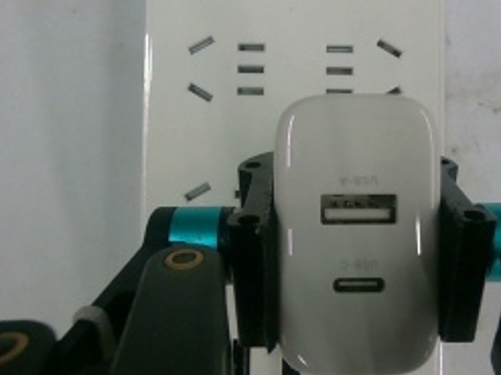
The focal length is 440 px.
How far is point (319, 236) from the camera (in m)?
0.09
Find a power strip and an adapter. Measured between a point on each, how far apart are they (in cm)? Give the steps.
Power strip: at (268, 37), depth: about 12.5 cm
Adapter: at (358, 157), depth: about 9.2 cm
Difference in the image plane: about 4.4 cm
Depth difference = 12.5 - 9.2 = 3.3 cm
Distance = sqrt(difference in the image plane^2 + depth difference^2) = sqrt(4.4^2 + 3.3^2) = 5.5 cm
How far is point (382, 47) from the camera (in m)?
0.12
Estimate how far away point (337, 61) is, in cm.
12.5
